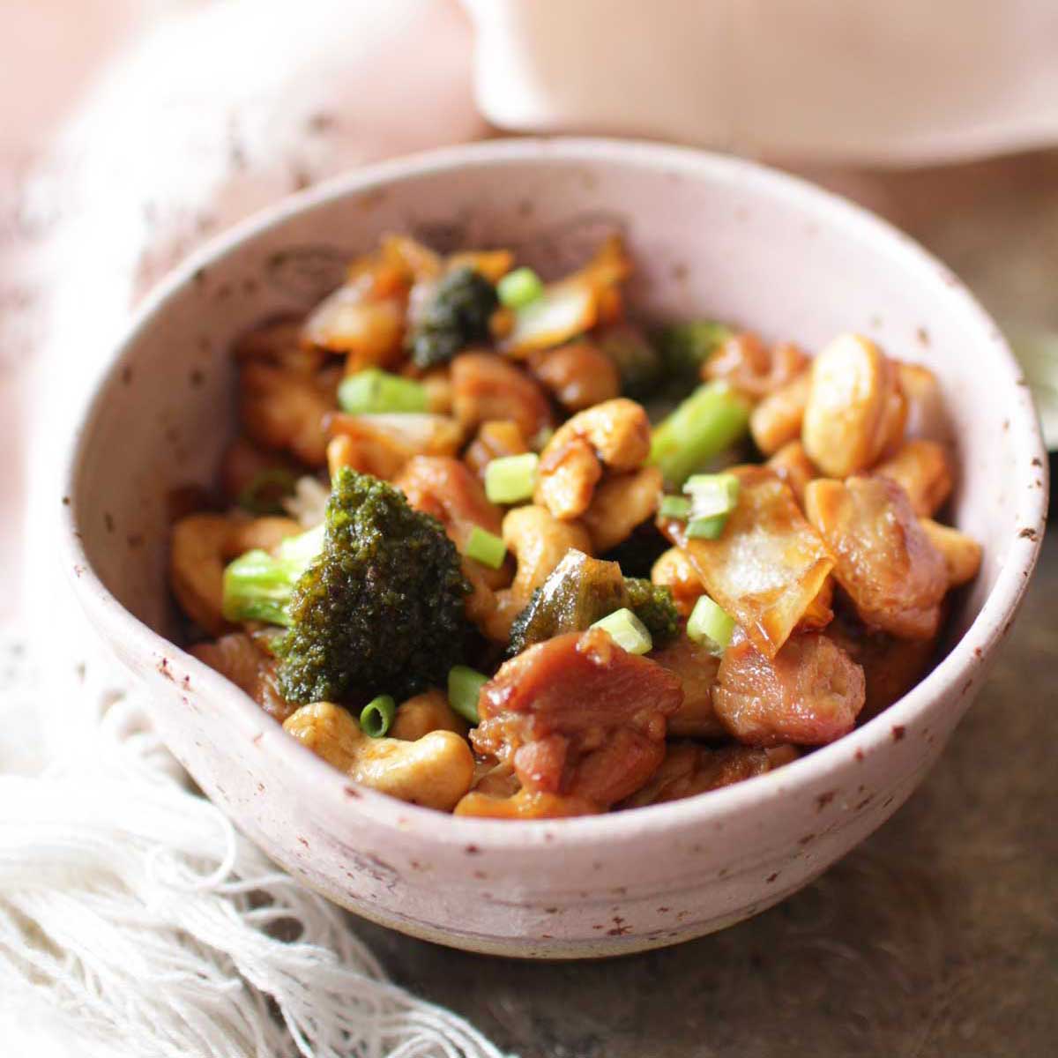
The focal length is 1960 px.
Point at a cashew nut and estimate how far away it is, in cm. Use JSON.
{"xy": [388, 756], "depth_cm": 25.9}
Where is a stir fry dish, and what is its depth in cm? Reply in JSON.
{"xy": [564, 540], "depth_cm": 28.4}
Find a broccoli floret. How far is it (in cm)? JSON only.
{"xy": [374, 601], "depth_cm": 27.4}
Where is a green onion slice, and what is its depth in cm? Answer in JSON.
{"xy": [380, 393], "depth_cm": 32.1}
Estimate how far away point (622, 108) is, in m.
0.401
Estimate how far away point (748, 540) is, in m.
0.283
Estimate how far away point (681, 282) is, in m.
0.347
